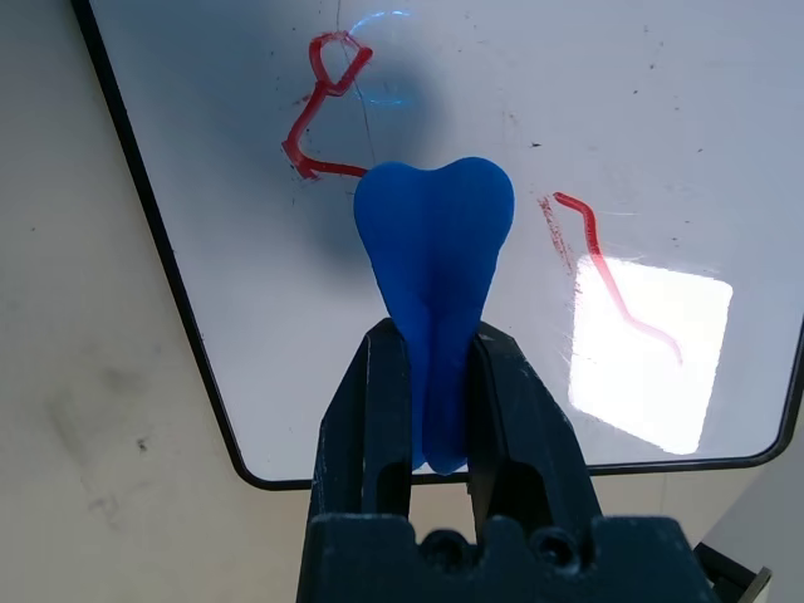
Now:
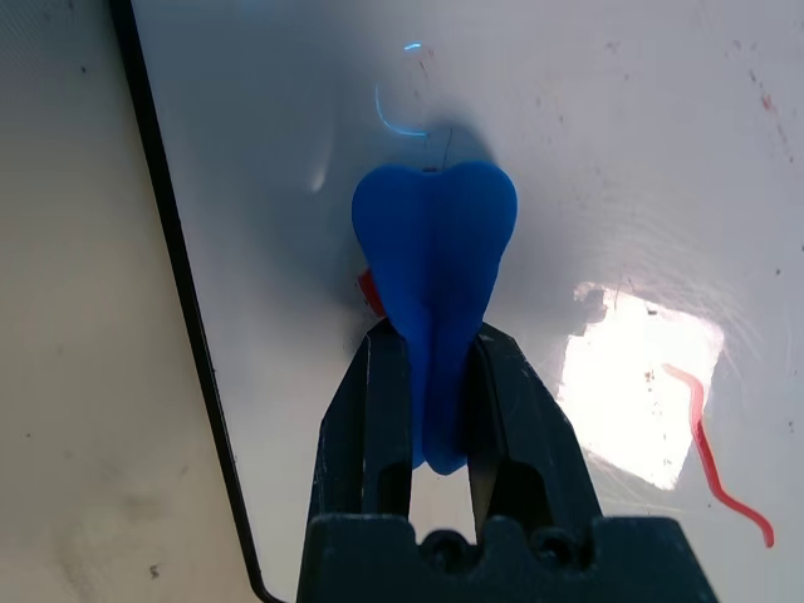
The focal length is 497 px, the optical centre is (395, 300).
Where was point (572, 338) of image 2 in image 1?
hidden
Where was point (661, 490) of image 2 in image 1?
[580, 327]
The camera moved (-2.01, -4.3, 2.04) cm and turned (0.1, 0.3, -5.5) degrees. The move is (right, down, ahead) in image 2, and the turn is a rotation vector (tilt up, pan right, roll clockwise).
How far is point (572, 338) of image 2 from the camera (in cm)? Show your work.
In image 1: hidden, so can't triangulate
Depth ~ 13.6 cm
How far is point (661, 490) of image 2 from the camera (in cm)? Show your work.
In image 1: (580, 327)
Lens distortion: small
Without the rotation = (580, 327) rotated by (-0.1, -0.3, 5.5) degrees = (574, 345)
Shift in y = 345 - 490 = -145 px
Pixels from centre = 345 - 300 = 45 px
Depth = (focal length * move down - pixels from centre * move ahead) / shift = (497 * (-4.3) - 45 * 2.04) / (-145) = (-2137.1 - 91.8) / (-145) = -2228.9 / (-145) = 15.4 cm
